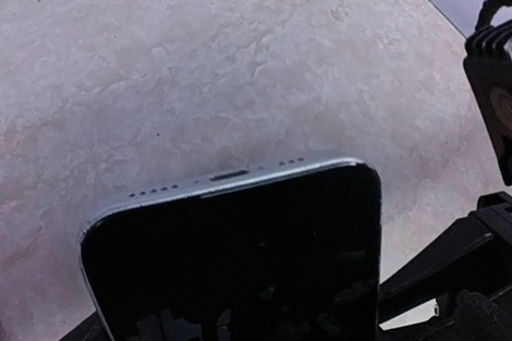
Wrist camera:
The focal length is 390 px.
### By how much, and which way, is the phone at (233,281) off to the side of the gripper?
1.3 centimeters to the left

